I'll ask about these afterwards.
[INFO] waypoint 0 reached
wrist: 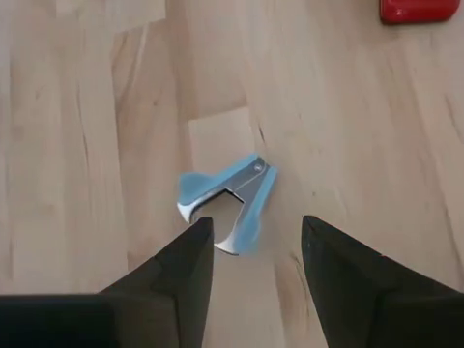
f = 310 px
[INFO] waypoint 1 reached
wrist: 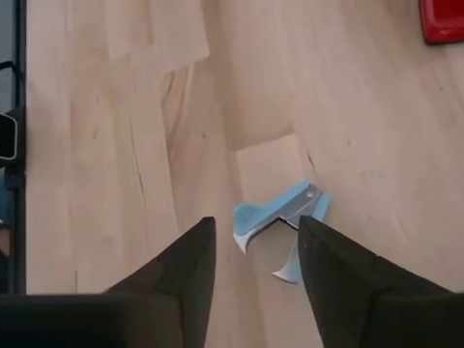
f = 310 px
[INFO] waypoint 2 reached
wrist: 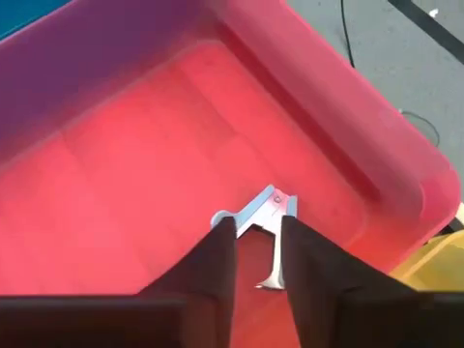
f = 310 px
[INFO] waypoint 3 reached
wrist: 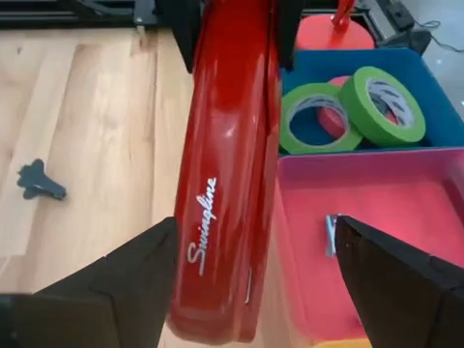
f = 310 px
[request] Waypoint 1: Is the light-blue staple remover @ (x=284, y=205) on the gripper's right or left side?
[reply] right
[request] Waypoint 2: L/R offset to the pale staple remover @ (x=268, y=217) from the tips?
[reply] 10 millimeters right
